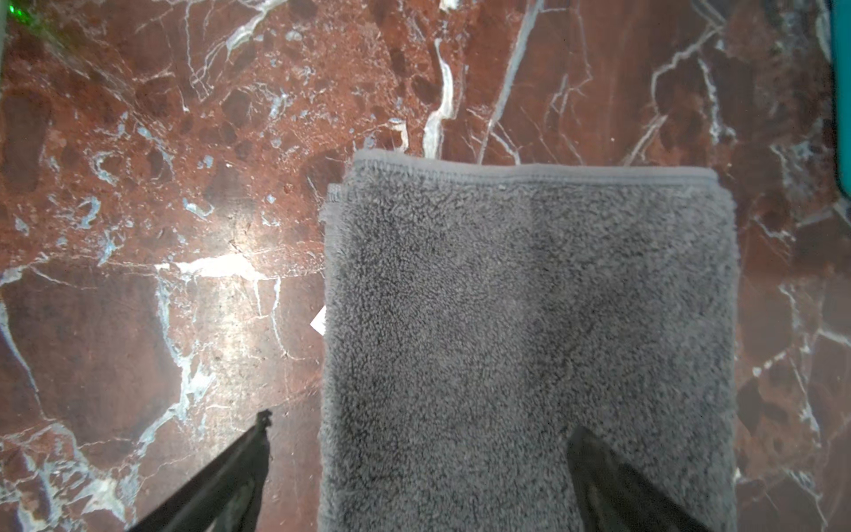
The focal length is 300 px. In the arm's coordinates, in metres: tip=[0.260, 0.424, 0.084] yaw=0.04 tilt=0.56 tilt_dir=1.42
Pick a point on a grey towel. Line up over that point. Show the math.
Grey towel: pixel (501, 252)
Where the gripper would land: (395, 376)
Offset right in the image ≈ 0.055 m
Offset up in the image ≈ 0.064 m
Image right, in the arm's axes = (cos(yaw), sin(yaw)) = (cos(0.04), sin(0.04)) = (0.999, 0.040)
Image up, in the arm's axes = (-sin(yaw), cos(yaw)) = (-0.040, 0.999)
Move = offset right × image right + offset up × image up = 0.055 × (0.999, 0.040) + 0.064 × (-0.040, 0.999) = (0.052, 0.066) m
Target = tip + move = (0.260, 0.424) + (0.052, 0.066) = (0.312, 0.490) m
Distance to move = √(0.052² + 0.066²) = 0.084 m
Already lined up (within 0.02 m)? 0.084 ≥ 0.02, so no
